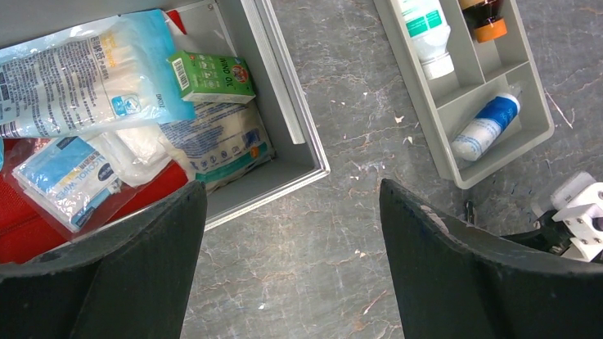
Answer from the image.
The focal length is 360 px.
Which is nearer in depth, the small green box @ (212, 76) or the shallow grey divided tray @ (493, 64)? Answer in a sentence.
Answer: The nearer one is the small green box.
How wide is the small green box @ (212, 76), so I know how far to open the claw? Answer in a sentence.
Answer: I'd put it at 3.5 cm.
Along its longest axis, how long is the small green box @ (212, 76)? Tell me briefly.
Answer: About 5.7 cm, I think.
